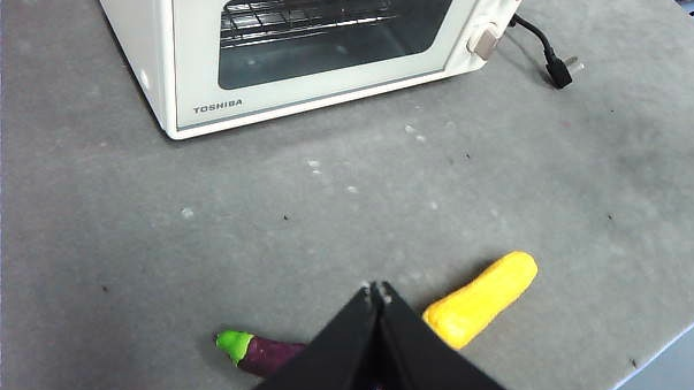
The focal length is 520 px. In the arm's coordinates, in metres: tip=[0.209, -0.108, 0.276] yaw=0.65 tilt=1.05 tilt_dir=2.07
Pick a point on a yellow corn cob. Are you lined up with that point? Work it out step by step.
Yellow corn cob: at (458, 316)
Where the gripper would land if it went straight down: below the image
Error right in the image ≈ 0.124 m
Error up in the image ≈ 0.123 m
Image right, in the arm's axes = (cos(yaw), sin(yaw)) = (cos(0.65), sin(0.65)) = (0.796, 0.605)
Image up, in the arm's axes = (-sin(yaw), cos(yaw)) = (-0.605, 0.796)
Move = error right * image right + error up * image up = 0.124 * (0.796, 0.605) + 0.123 * (-0.605, 0.796) = (0.024, 0.173) m
New position = tip + move = (0.209, -0.108) + (0.024, 0.173) = (0.233, 0.065) m
Distance to move = sqrt(0.024^2 + 0.173^2) = 0.175 m
Lined up (within 0.02 m)? 0.175 >= 0.02, so no
